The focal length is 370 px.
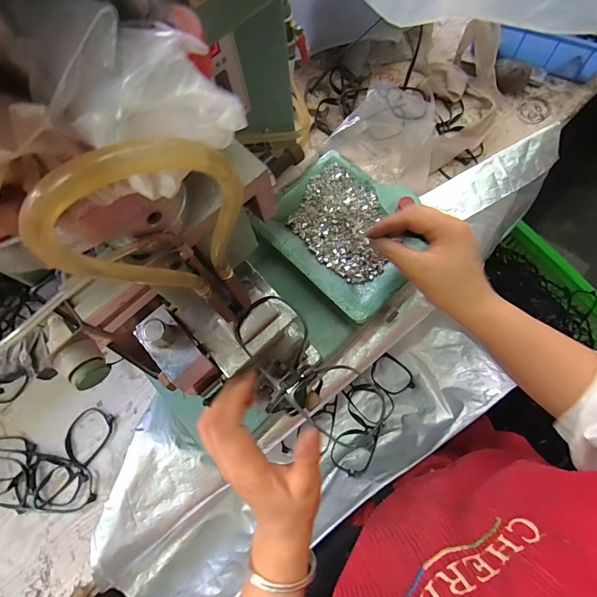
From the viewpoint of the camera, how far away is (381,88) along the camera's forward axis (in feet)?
1.713

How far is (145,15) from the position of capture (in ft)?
0.398

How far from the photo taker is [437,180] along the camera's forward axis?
0.524m

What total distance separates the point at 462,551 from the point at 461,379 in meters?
0.293

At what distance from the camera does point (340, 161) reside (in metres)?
0.461

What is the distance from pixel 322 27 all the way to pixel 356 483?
23.15 inches

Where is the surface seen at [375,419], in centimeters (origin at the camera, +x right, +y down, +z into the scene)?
(10.9, 17.1, 51.7)

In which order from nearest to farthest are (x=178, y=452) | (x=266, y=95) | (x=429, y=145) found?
(x=266, y=95)
(x=178, y=452)
(x=429, y=145)

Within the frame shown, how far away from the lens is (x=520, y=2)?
407 millimetres

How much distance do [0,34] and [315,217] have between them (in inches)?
14.17

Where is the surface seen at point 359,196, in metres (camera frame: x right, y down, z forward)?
(0.075, -0.124, 0.445)

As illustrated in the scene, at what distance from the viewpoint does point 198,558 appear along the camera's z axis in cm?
45.7

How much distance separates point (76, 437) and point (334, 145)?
533 mm

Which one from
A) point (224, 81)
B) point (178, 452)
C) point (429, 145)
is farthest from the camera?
point (429, 145)

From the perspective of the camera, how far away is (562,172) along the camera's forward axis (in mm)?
1311

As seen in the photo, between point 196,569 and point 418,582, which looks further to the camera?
point 196,569

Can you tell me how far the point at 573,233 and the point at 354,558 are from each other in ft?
5.224

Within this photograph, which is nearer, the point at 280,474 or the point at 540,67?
the point at 280,474

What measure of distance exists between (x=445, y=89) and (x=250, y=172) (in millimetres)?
505

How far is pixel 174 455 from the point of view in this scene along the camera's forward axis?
0.409 metres

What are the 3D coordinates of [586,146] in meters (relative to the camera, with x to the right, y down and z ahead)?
(0.951, -0.500, 1.205)

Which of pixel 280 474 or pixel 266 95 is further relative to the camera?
pixel 266 95

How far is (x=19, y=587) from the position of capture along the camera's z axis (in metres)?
0.404
